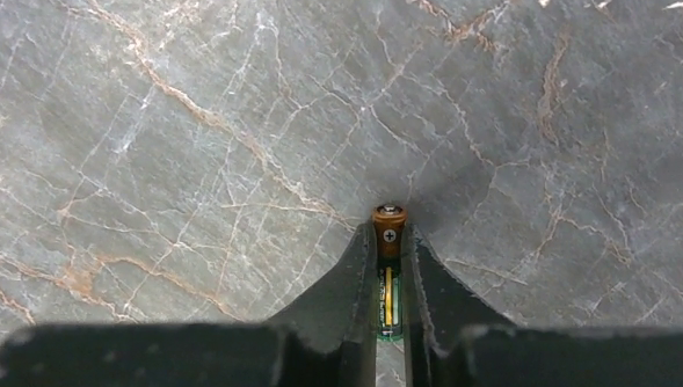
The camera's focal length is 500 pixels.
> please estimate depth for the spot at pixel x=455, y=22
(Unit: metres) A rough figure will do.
0.13 m
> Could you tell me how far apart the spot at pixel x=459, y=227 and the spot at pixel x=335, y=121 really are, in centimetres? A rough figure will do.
5 cm
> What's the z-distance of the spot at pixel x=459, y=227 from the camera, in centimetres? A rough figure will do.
15 cm
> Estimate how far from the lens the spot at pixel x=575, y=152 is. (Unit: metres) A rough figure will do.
0.14 m
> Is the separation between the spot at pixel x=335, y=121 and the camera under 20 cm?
yes
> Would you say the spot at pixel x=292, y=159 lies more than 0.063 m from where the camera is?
yes
